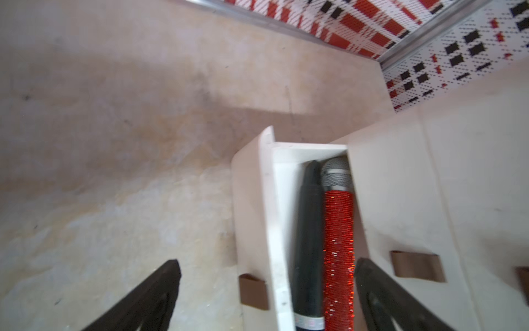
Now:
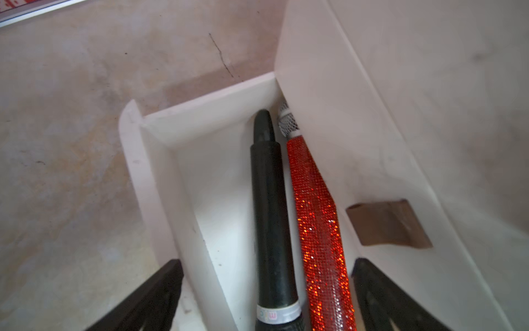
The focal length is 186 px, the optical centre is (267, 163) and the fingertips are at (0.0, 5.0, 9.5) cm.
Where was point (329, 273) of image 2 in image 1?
[342, 301]
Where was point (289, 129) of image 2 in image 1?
[334, 183]
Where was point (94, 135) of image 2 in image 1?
[183, 121]
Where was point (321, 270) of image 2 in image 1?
[338, 297]
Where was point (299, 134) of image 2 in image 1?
[342, 189]
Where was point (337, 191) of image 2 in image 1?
[376, 242]
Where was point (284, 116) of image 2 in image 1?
[333, 173]
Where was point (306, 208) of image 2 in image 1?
[333, 245]
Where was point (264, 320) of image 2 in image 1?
[303, 326]
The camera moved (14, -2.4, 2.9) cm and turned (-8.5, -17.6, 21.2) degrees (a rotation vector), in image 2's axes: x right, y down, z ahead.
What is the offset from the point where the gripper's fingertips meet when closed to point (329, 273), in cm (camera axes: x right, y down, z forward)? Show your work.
Match in image 1: (342, 301)
Lens distortion: small
Without the rotation = (342, 301) rotated by (8.5, 17.6, -21.2) degrees = (459, 238)
Disparity in x = 459 − 329 = 130 px
Pixels from centre = 459 − 267 = 192 px
Depth = (focal length × move right − pixels from centre × move ahead) ÷ disparity = (186 × 14 − 192 × 2.9) ÷ 130 = (2604 − 556.8) ÷ 130 = 2047.2 ÷ 130 = 15.7 cm
Right of the camera ≈ 5.2 cm
Down from the camera ≈ 8.7 cm
From the fingertips = (right, down, depth) − fingertips = (5.2, 8.7, 15.7) − (0.0, 5.0, 9.5) = (5.2, 3.7, 6.2) cm
Would the fingertips close on that exact spot? no
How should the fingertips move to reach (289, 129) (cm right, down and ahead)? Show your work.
Match in image 1: (334, 183)
Lens distortion: small
Without the rotation = (334, 183) rotated by (8.5, 17.6, -21.2) degrees = (406, 114)
Disparity in x = 406 − 289 = 117 px
Pixels from centre = 406 − 267 = 139 px
Depth = (focal length × move right − pixels from centre × move ahead) ÷ disparity = (186 × 14 − 139 × 2.9) ÷ 117 = (2604 − 403.1) ÷ 117 = 2200.9 ÷ 117 = 18.8 cm
Right of the camera ≈ 2.2 cm
Down from the camera ≈ -3.2 cm
From the fingertips = (right, down, depth) − fingertips = (2.2, -3.2, 18.8) − (0.0, 5.0, 9.5) = (2.2, -8.2, 9.3) cm
Would the fingertips close on that exact spot? no
